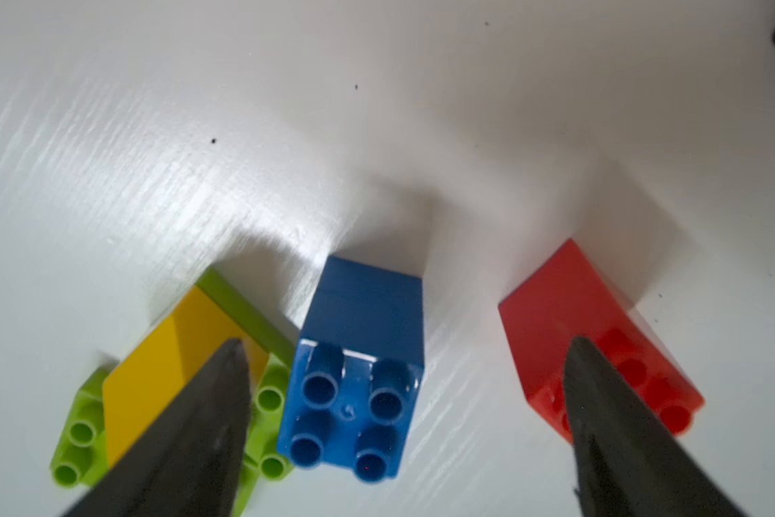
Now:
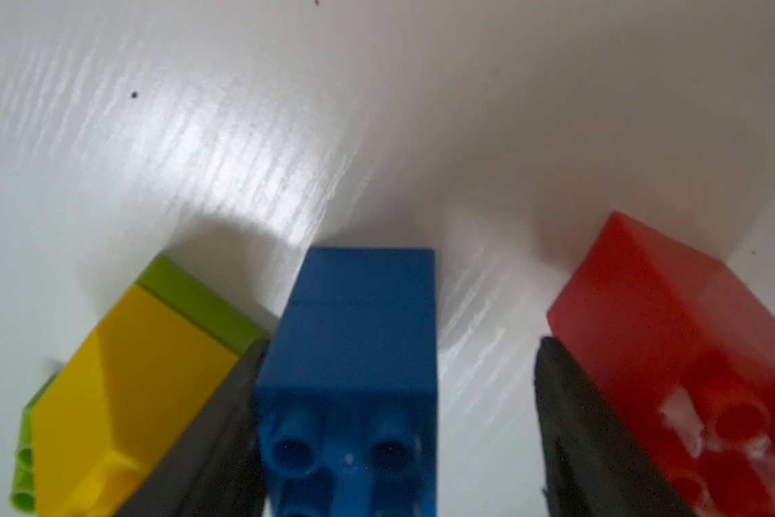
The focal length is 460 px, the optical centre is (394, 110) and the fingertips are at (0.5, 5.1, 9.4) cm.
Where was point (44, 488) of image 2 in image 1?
[106, 448]
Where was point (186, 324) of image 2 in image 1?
[231, 321]
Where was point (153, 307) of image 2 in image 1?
[207, 304]
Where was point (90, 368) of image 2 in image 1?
[162, 345]
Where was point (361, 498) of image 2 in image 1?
[350, 442]
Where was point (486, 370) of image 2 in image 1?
[457, 382]
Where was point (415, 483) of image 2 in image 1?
[394, 436]
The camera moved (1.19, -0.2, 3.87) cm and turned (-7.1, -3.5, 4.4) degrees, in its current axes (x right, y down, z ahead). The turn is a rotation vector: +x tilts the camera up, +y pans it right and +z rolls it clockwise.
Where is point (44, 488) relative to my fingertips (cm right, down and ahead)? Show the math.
In image 1: (106, 448)
Lens distortion: small
Without the rotation = (106, 448) rotated by (7.1, 3.5, -4.4) degrees = (185, 376)
Parallax in x = 185 - 44 = 141 px
Pixels from centre = 185 - 394 = -209 px
Depth = (focal length * move right - pixels from centre * move ahead) / parallax = (460 * 1.19 - (-209) * 3.87) / 141 = (547.4 - (-808.83)) / 141 = 1356.23 / 141 = 9.6 cm
Right of the camera ≈ -7.4 cm
Down from the camera ≈ 7.4 cm
From the fingertips = (right, down, depth) - fingertips = (-7.4, 7.4, 9.6) - (0.5, 5.1, 9.4) = (-7.9, 2.3, 0.2) cm
Would closing now pinch that exact spot? no
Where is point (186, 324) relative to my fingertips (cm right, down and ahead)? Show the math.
In image 1: (231, 321)
Lens distortion: small
Without the rotation = (231, 321) rotated by (7.1, 3.5, -4.4) degrees = (282, 262)
Parallax in x = 282 - 186 = 96 px
Pixels from centre = 282 - 394 = -112 px
Depth = (focal length * move right - pixels from centre * move ahead) / parallax = (460 * 1.19 - (-112) * 3.87) / 96 = (547.4 - (-433.44)) / 96 = 980.84 / 96 = 10.2 cm
Right of the camera ≈ -4.6 cm
Down from the camera ≈ 4.4 cm
From the fingertips = (right, down, depth) - fingertips = (-4.6, 4.4, 10.2) - (0.5, 5.1, 9.4) = (-5.1, -0.7, 0.8) cm
Would closing now pinch that exact spot? no
